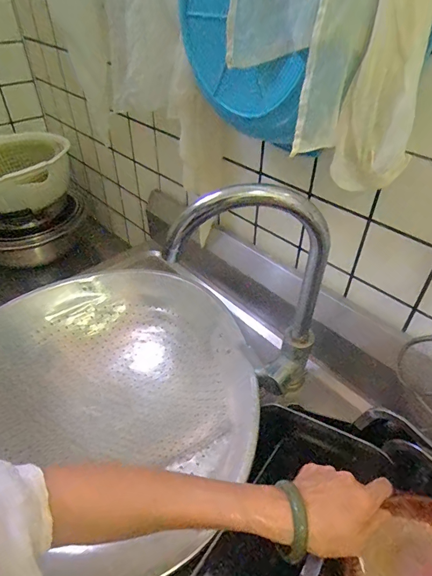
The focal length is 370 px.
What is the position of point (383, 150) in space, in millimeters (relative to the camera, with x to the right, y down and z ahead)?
(168, -138, 374)

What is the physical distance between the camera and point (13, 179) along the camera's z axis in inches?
35.60

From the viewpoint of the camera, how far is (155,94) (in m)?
0.726

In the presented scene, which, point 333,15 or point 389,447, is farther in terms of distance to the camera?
point 389,447

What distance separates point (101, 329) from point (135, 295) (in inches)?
3.95

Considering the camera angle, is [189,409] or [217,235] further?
[217,235]

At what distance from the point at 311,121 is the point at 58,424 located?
0.619 m

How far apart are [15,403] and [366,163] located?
659 millimetres

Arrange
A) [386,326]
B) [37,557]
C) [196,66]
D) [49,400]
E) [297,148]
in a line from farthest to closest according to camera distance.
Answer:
[49,400], [386,326], [196,66], [297,148], [37,557]

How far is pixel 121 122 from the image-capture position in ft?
2.746

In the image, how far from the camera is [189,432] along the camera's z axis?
1.960 feet

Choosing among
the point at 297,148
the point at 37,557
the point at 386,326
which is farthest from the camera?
the point at 386,326

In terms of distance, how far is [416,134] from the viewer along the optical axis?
16.63 inches

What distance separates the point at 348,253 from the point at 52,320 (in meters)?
0.580

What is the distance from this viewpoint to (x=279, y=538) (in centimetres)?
32.9

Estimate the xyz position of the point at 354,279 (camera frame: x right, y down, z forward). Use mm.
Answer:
(219, -14, 590)

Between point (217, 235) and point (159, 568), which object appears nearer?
point (159, 568)

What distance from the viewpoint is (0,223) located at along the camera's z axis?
1000mm

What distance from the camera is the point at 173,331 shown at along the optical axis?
0.769 meters

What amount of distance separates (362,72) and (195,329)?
52.1 cm

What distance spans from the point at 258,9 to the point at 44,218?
2.790 ft

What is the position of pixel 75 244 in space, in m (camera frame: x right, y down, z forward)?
(-0.412, -0.127, 1.094)

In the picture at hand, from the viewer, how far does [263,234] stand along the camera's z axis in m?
0.704
